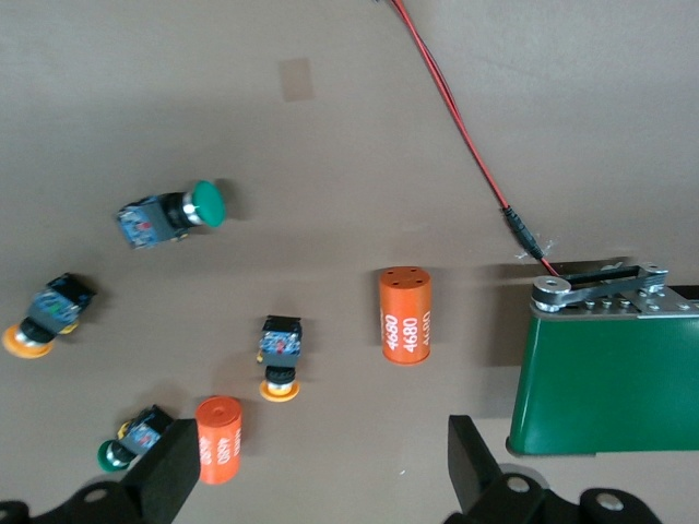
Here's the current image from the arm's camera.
Question: I need the width of the orange cylinder at pixel <404, 286>.
Answer: 42 mm.

Question: How far into the scene is the orange cylinder at pixel <404, 286>, counting from the camera?
Answer: 356 mm.

Question: length the orange cylinder at pixel <404, 286> please
Answer: 87 mm.

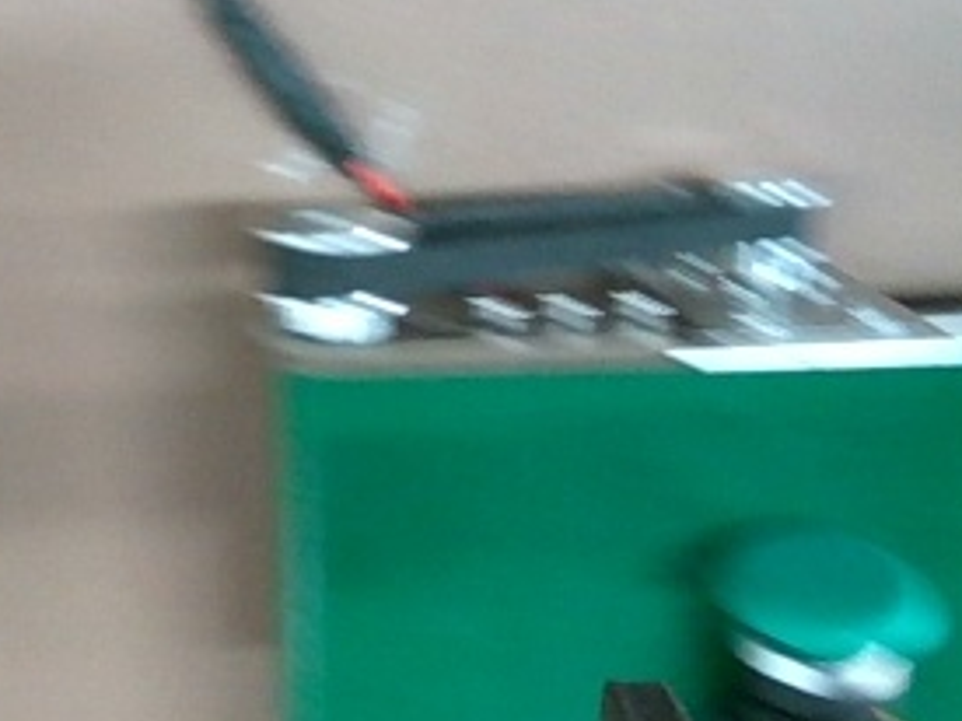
Question: I need the width of the green-capped button.
Answer: 25 mm.

Question: How far into the scene is the green-capped button, counting from the camera?
Answer: 275 mm.

Question: length the green-capped button please
Answer: 48 mm.

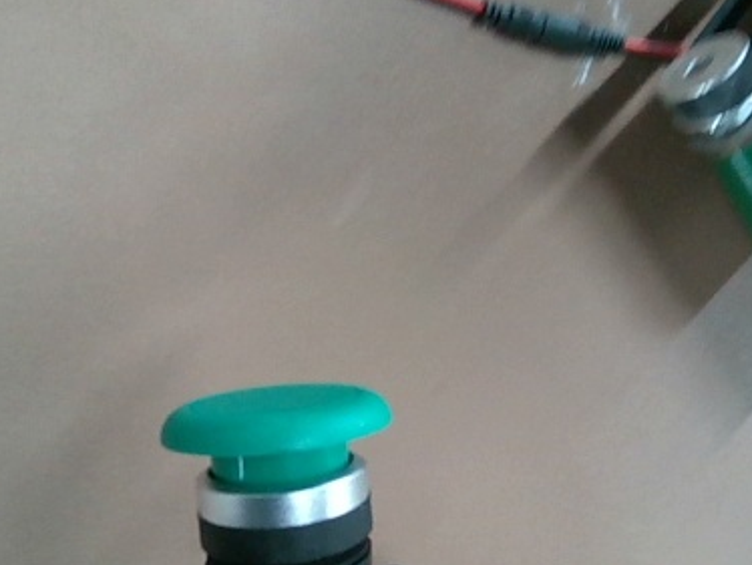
Question: How far into the scene is the green-capped button, counting from the camera?
Answer: 120 mm.

